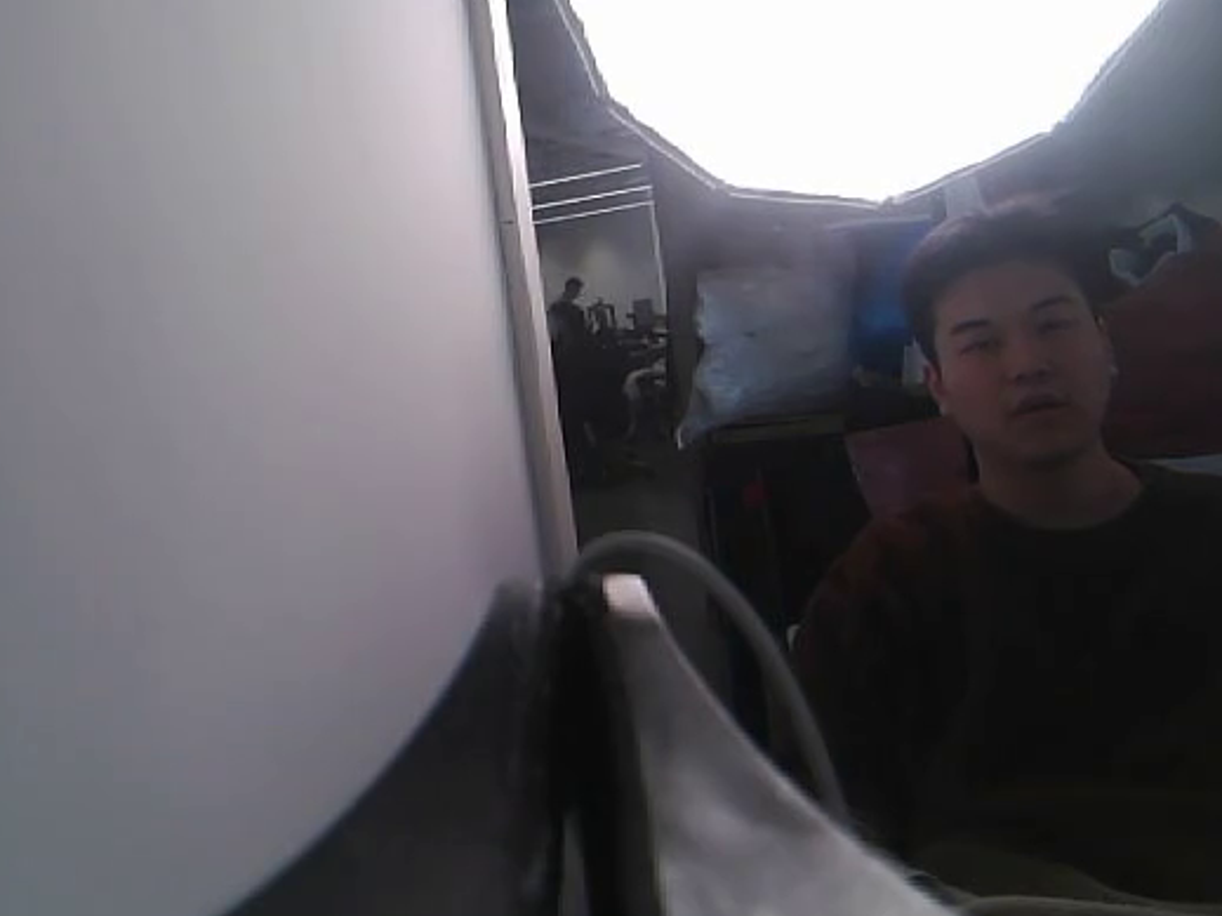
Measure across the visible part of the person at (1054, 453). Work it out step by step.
True span: about 63.8 cm
Edges: (1054, 210), (1054, 893)
Span in pixels = 893 - 210 = 683 px
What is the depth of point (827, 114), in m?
1.666
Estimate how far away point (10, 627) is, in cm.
65.5
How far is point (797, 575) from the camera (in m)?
2.646
